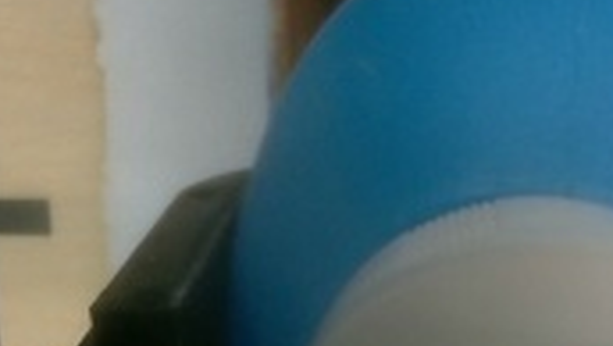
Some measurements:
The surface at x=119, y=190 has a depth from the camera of 43.1cm.
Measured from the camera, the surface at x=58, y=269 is 45.1cm away.
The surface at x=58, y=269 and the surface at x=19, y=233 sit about 2.9cm from each other.
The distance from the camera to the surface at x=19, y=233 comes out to 45.0cm.
